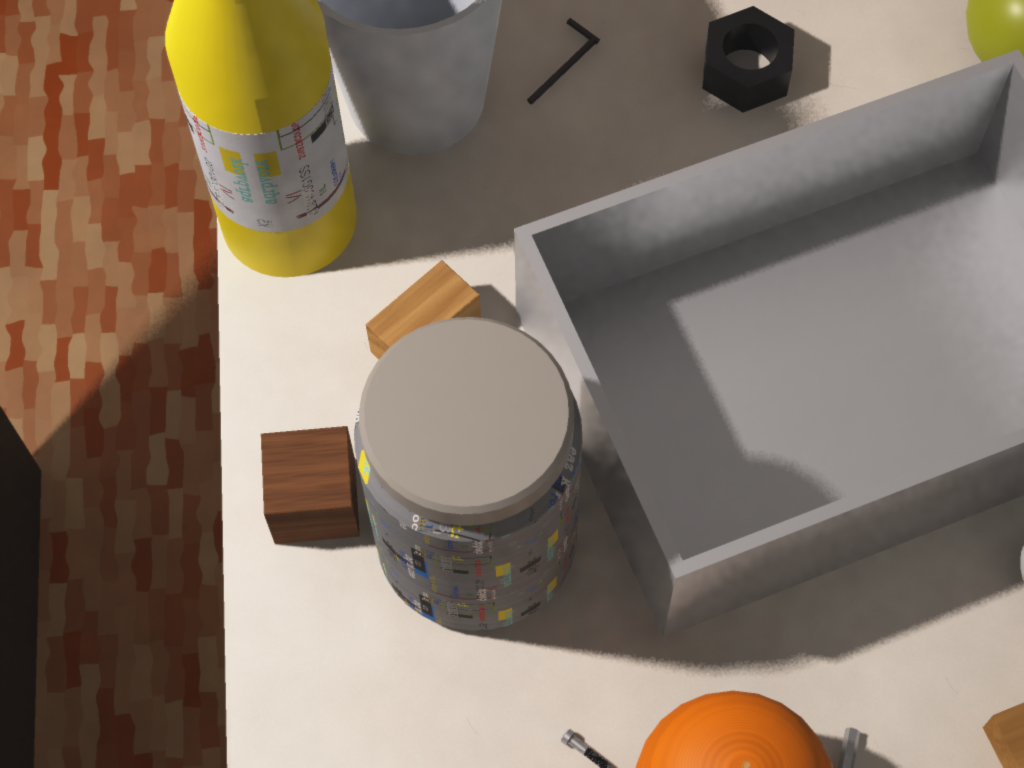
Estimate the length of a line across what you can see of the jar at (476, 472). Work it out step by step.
Actual size ≈ 7.8 cm
Edge pixels: (365, 497), (581, 449)
Apparent size = √((581 − 365)² + (497 − 449)²) = 221 px
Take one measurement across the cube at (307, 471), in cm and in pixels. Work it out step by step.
Actual size ≈ 4.6 cm
Edge pixels: (304, 430), (314, 540)
Apparent size = √((314 − 304)² + (540 − 430)²) = 110 px
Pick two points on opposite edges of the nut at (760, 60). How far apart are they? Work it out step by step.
Actual size ≈ 3.9 cm
Edge pixels: (705, 56), (792, 63)
Apparent size = √((792 − 705)² + (63 − 56)²) = 87 px
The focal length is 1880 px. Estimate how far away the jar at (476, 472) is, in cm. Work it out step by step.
Distance = focal length × actual size ÷ apparent size = 1880 × 7.8 ÷ 221 = 66.4 cm
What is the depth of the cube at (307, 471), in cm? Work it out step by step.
Distance = focal length × actual size ÷ apparent size = 1880 × 4.6 ÷ 110 = 78.6 cm
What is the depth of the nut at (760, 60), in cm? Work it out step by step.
Distance = focal length × actual size ÷ apparent size = 1880 × 3.9 ÷ 87 = 84.3 cm
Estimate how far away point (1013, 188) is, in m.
0.813
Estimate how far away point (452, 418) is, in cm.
64.7
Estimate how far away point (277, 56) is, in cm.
68.3
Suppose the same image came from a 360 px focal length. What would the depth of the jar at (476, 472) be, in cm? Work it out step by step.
Distance = focal length × actual size ÷ apparent size = 360 × 7.8 ÷ 221 = 12.7 cm
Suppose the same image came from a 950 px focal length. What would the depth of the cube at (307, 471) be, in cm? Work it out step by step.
Distance = focal length × actual size ÷ apparent size = 950 × 4.6 ÷ 110 = 39.7 cm
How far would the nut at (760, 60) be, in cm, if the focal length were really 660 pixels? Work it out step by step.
Distance = focal length × actual size ÷ apparent size = 660 × 3.9 ÷ 87 = 29.6 cm
